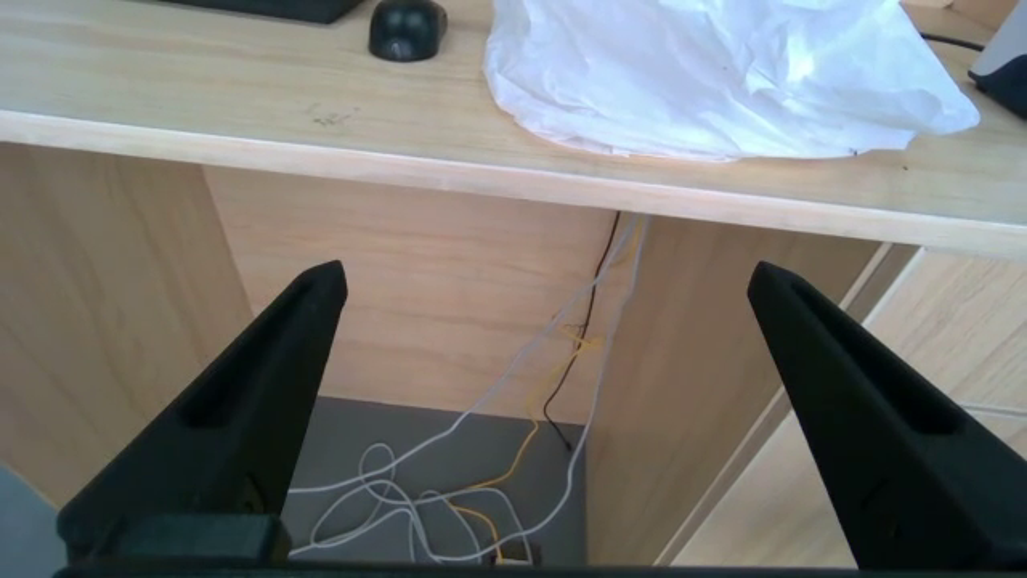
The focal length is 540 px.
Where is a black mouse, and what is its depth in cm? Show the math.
Pixel: (406, 24)
Edge pixels: (369, 31), (445, 31)
Size in the image = 445 - 369 = 76 px
Physical size ~ 5.7 cm
Depth = focal length * physical size / size in the image = 540 * 5.7 / 76 = 40.5 cm
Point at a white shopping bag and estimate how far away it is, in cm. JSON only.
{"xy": [724, 73], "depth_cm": 25.6}
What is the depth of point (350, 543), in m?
1.044
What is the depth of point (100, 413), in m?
0.717
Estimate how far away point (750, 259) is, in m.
0.492
